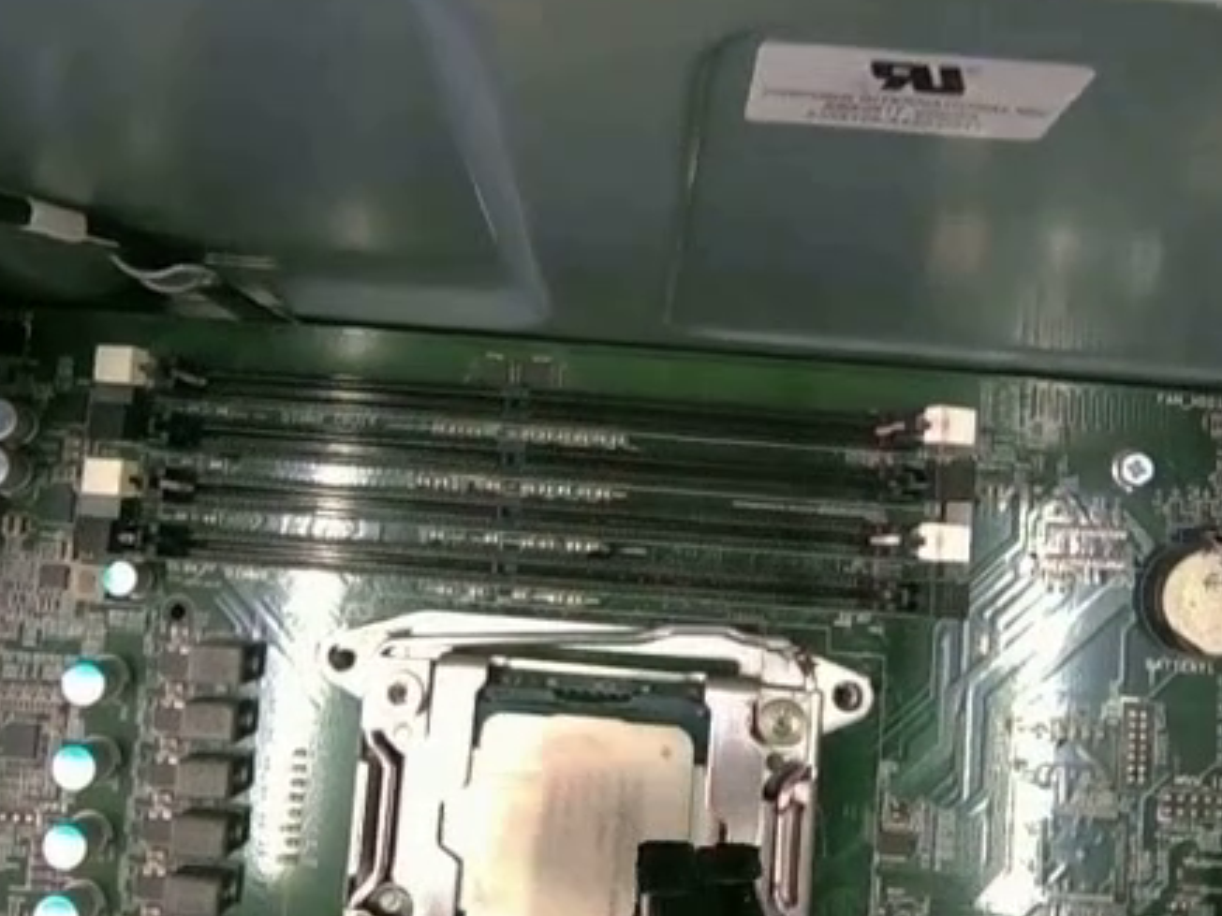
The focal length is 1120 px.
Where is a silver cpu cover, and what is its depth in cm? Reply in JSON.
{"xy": [535, 746], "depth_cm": 19.8}
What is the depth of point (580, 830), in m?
0.20
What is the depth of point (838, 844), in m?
0.20
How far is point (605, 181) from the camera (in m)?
0.14
